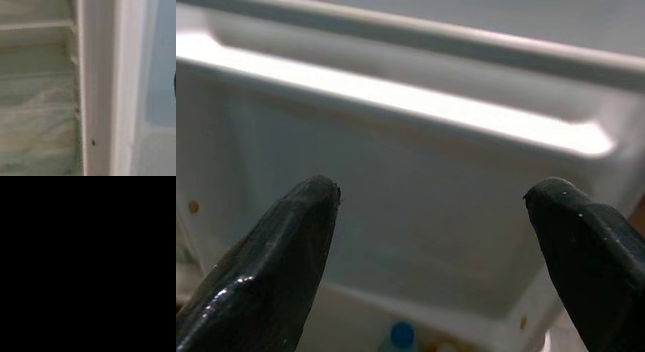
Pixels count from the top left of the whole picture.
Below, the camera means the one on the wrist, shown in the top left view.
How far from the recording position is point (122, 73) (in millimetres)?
349

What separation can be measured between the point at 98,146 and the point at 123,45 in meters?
0.255

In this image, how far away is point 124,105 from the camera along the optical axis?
0.367m

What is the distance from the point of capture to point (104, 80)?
0.450 metres

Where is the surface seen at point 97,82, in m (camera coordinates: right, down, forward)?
(0.013, -0.008, 0.462)

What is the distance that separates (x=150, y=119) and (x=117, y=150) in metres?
0.068

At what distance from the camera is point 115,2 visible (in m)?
0.340

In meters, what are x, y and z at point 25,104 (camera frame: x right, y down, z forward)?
(-0.124, 0.033, 0.639)

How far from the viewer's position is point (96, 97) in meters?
0.481

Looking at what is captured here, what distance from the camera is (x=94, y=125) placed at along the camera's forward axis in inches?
20.30

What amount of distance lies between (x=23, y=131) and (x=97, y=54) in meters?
0.319

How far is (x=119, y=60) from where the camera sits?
1.182ft

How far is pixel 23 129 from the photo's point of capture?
0.678 m

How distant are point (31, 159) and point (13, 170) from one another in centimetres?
5.6

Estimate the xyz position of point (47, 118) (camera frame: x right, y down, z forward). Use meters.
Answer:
(-0.084, 0.061, 0.662)

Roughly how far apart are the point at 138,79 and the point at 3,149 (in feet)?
1.525

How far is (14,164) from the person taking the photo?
747 millimetres

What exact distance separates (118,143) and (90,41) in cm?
13.7
